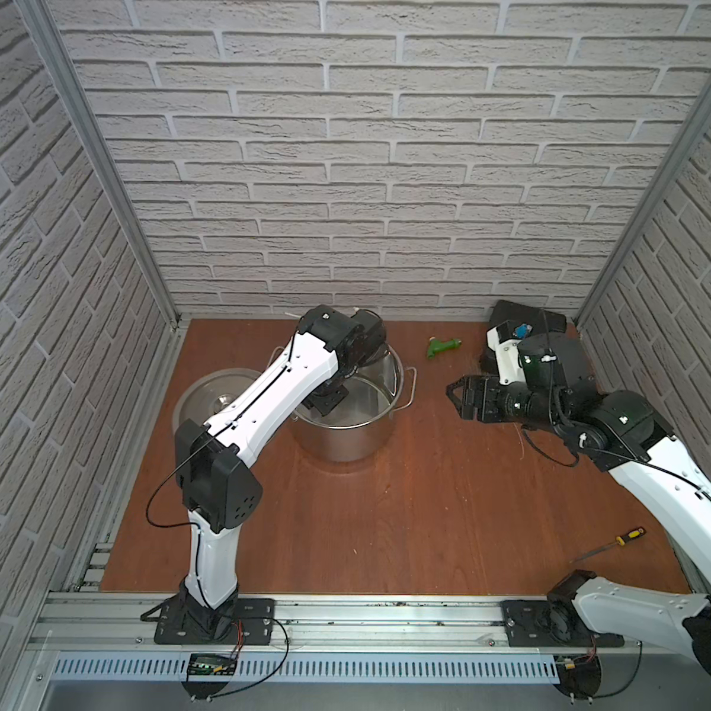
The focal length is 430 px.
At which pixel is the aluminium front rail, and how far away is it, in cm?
(328, 625), 76.6 cm
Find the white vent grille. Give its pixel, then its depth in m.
(166, 668), 0.713 m
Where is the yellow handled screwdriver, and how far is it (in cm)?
(619, 542), 84.5 cm
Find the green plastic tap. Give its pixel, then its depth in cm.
(435, 346), 115.5 cm
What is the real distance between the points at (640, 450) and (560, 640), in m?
0.484
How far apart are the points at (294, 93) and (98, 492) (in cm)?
91.7
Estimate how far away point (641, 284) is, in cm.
102.4
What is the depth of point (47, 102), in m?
0.759
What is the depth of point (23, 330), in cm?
70.2
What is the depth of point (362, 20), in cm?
72.6
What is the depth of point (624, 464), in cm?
44.5
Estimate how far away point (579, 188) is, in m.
0.967
